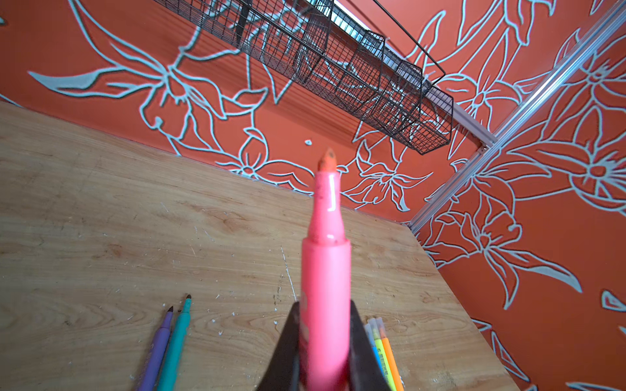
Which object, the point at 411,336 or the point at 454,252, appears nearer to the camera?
the point at 411,336

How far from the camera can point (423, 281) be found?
632mm

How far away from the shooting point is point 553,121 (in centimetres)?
63.5

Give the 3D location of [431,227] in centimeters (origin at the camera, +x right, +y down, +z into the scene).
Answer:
(44.7, 14.8, 87.0)

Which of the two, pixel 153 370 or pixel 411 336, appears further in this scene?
pixel 411 336

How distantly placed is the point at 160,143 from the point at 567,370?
1.06 meters

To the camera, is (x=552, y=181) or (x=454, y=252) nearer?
(x=552, y=181)

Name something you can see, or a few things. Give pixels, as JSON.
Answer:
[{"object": "pink pen", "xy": [327, 264]}]

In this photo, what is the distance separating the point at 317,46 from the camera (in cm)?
45.7

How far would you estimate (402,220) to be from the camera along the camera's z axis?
893 millimetres

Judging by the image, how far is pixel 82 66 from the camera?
1.277 ft

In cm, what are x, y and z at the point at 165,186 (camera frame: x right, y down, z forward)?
(-28.9, -0.3, 41.3)

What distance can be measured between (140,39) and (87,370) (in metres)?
0.46

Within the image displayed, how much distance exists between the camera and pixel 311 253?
0.06 meters

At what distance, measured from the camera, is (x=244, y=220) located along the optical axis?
453 mm

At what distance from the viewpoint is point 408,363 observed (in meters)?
0.40

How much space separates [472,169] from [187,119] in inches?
35.01

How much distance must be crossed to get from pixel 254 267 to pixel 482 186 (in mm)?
778
